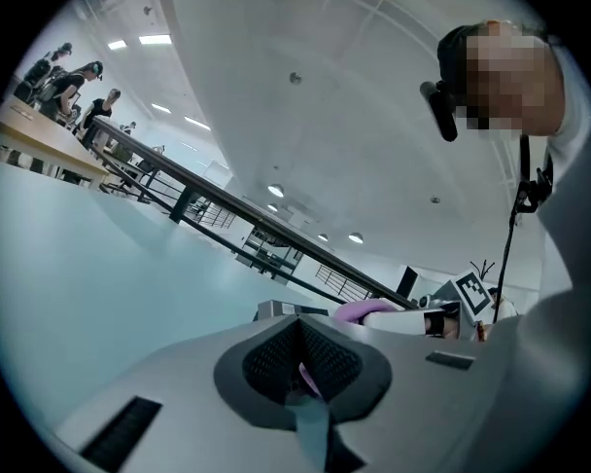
Who's closer to the camera, the spot at (286, 257) or the spot at (405, 269)?
a. the spot at (405, 269)
b. the spot at (286, 257)
Answer: a
How much extra depth does the spot at (290, 263) have over the spot at (380, 160)?
a. 5.92m
b. 9.99m
c. 2.08m
d. 3.51m
Answer: a
Let me know the depth of the spot at (360, 161).
a. 2.84m
b. 0.65m
c. 1.35m
Answer: a
Checking: how far is the spot at (395, 327) from my camera right now?
a. 0.30m
b. 0.14m
c. 0.06m
Answer: b
What depth would a depth sensor at the camera report for the spot at (164, 263)?
a. 0.97m
b. 0.52m
c. 0.15m
d. 0.28m
Answer: d
